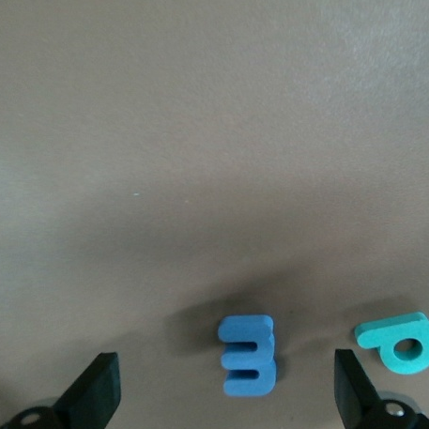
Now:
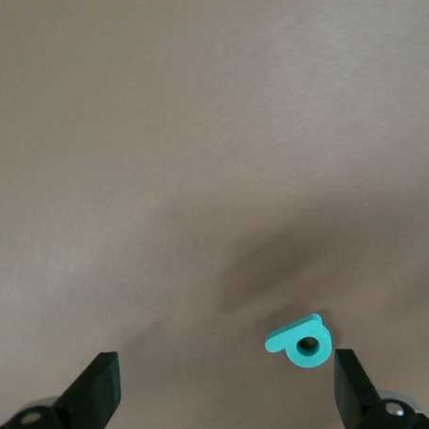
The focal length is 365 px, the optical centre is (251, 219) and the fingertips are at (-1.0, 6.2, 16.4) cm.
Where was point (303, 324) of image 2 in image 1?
[408, 323]
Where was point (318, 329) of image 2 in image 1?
[426, 331]
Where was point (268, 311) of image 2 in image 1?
[360, 299]
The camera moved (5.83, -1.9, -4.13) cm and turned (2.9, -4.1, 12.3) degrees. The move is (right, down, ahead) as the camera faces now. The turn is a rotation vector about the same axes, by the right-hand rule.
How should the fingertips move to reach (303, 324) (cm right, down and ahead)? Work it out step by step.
Same point in image 1: (408, 323)
Lens distortion: small
Corrected for the turn = (408, 323) rotated by (-2.9, 4.1, -12.3) degrees = (464, 307)
Parallax in x = 464 - 303 = 161 px
Pixels from centre = 464 - 251 = 213 px
Depth = (focal length · move right - pixels from centre · move ahead) / parallax = (365 · 5.83 - 213 · (-4.13)) / 161 = (2127.95 - (-879.69)) / 161 = 3007.64 / 161 = 18.7 cm
Right of the camera = (x - centre x) · depth / focal length = (303 - 251) · 18.7 / 365 = 2.7 cm
Down from the camera = (y - centre y) · depth / focal length = (324 - 219) · 18.7 / 365 = 5.4 cm
Offset = (right, down, depth) - fingertips = (2.7, 5.4, 18.7) - (-1.0, 6.2, 16.4) = (3.7, -0.8, 2.3) cm
Would the fingertips close on that exact spot? no
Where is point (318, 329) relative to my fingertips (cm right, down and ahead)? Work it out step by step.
Same point in image 1: (426, 331)
Lens distortion: small
Corrected for the turn = (426, 331) rotated by (-2.9, 4.1, -12.3) degrees = (485, 311)
Parallax in x = 485 - 318 = 167 px
Pixels from centre = 485 - 251 = 234 px
Depth = (focal length · move right - pixels from centre · move ahead) / parallax = (365 · 5.83 - 234 · (-4.13)) / 167 = (2127.95 - (-966.42)) / 167 = 3094.37 / 167 = 18.5 cm
Right of the camera = (x - centre x) · depth / focal length = (318 - 251) · 18.5 / 365 = 3.4 cm
Down from the camera = (y - centre y) · depth / focal length = (329 - 219) · 18.5 / 365 = 5.6 cm
Offset = (right, down, depth) - fingertips = (3.4, 5.6, 18.5) - (-1.0, 6.2, 16.4) = (4.4, -0.6, 2.1) cm
Would the fingertips close on that exact spot? no
